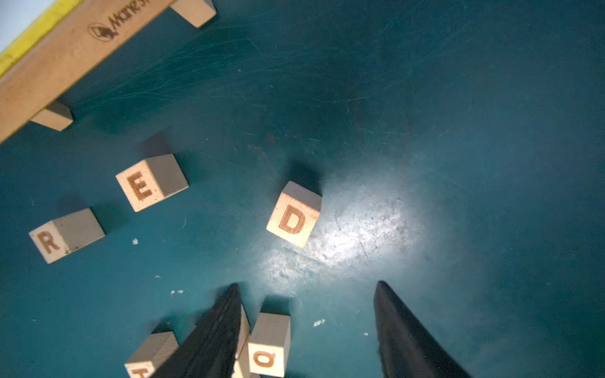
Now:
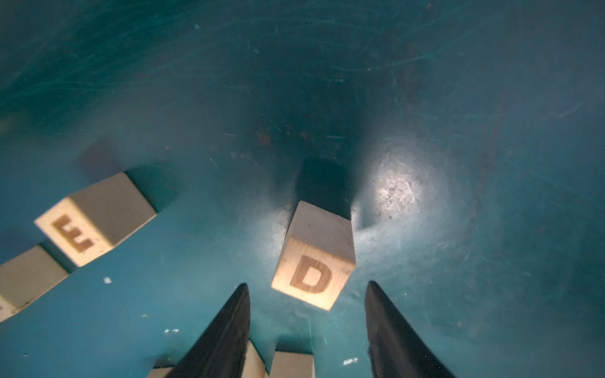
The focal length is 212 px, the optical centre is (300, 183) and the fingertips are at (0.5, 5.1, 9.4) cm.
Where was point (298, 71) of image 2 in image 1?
[294, 99]
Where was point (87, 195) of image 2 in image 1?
[153, 161]
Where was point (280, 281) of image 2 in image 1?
[273, 224]
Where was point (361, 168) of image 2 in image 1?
[329, 160]
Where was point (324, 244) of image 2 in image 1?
[302, 199]
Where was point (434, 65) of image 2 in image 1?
[369, 103]
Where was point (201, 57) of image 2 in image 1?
[239, 87]
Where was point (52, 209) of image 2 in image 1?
[130, 168]
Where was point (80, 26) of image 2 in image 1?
[169, 63]
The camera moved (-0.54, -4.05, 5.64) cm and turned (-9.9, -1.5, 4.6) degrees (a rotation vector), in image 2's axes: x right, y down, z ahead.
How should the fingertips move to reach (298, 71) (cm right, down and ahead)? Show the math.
Match in image 1: (294, 99)
Lens distortion: small, but non-square pixels can throw off triangulation
Depth by eye ≈ 9.3 cm
Right of the camera ≈ -0.1 cm
Down from the camera ≈ -4.6 cm
Offset = (right, down, depth) − fingertips = (-0.1, -4.6, 9.3) − (0.5, 5.1, 9.4) = (-0.6, -9.7, -0.1) cm
Between the fingers? no
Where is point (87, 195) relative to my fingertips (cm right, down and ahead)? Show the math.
Match in image 1: (153, 161)
Lens distortion: small
Without the rotation = (153, 161) rotated by (9.9, 1.5, -4.6) degrees = (154, 136)
Parallax in x = 154 − 87 = 67 px
Pixels from centre = 154 − 300 = -146 px
Depth = (focal length × move right − pixels from centre × move ahead) ÷ parallax = (212 × (-0.54) − (-146) × 5.64) ÷ 67 = (-114.48 − (-823.44)) ÷ 67 = 708.96 ÷ 67 = 10.6 cm
Right of the camera = (x − centre x) × depth ÷ focal length = (87 − 300) × 10.6 ÷ 212 = -10.6 cm
Down from the camera = (y − centre y) × depth ÷ focal length = (195 − 183) × 10.6 ÷ 212 = 0.6 cm
Offset = (right, down, depth) − fingertips = (-10.6, 0.6, 10.6) − (0.5, 5.1, 9.4) = (-11.1, -4.5, 1.2) cm
Between the fingers? no
